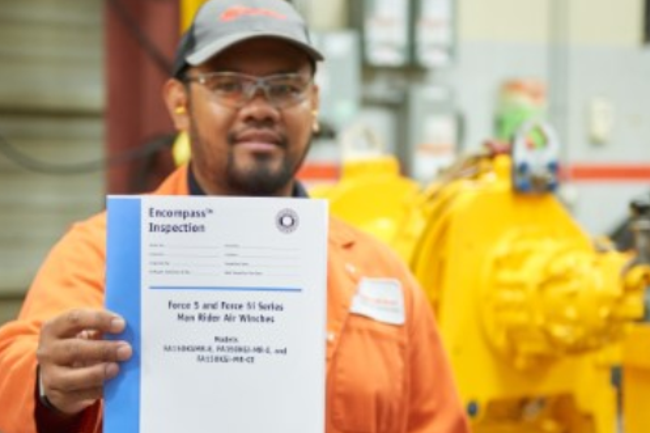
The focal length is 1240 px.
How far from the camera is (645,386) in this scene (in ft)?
8.76

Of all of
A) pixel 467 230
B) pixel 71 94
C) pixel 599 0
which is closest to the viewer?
pixel 467 230

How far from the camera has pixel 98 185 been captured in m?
4.27

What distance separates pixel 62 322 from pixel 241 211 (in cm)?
24

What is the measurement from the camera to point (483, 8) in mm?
5024

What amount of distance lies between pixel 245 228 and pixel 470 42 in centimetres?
368

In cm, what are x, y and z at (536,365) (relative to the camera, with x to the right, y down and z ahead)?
(44, 31, 257)

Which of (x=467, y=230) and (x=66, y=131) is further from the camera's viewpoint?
(x=66, y=131)

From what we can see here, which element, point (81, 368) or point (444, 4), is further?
point (444, 4)

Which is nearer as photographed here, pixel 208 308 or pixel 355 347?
pixel 208 308

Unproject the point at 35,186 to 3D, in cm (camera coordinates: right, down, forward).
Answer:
(-97, -10, 416)

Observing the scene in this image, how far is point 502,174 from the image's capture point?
2616 mm

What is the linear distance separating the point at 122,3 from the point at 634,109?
91.1 inches

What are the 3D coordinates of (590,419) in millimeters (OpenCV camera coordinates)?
(574, 438, 2662)

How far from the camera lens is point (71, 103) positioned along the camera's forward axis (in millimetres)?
4191

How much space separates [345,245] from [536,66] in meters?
3.51

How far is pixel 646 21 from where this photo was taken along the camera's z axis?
211 inches

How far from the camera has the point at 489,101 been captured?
503 centimetres

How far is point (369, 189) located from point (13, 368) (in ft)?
5.56

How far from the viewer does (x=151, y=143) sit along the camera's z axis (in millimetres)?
4231

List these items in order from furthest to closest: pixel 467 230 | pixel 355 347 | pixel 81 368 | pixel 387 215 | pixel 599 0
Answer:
pixel 599 0 → pixel 387 215 → pixel 467 230 → pixel 355 347 → pixel 81 368

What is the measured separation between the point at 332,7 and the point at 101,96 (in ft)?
3.30

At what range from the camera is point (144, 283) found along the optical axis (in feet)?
4.63
